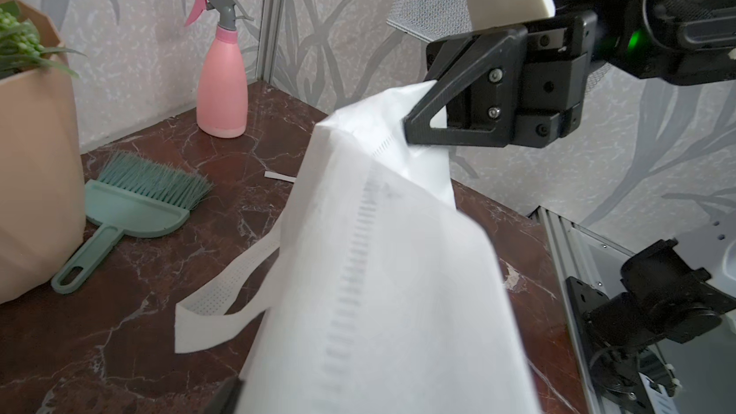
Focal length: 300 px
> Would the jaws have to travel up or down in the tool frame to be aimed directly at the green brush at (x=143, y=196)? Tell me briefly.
Go down.
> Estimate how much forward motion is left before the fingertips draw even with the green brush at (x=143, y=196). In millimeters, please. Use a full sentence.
In the pointing direction, the distance still to close between the jaws and the green brush at (x=143, y=196) is 281 millimeters.
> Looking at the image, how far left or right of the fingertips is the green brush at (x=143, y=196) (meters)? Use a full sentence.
For the fingers to line up with the green brush at (x=143, y=196), the hand should shift 0.222 meters left.
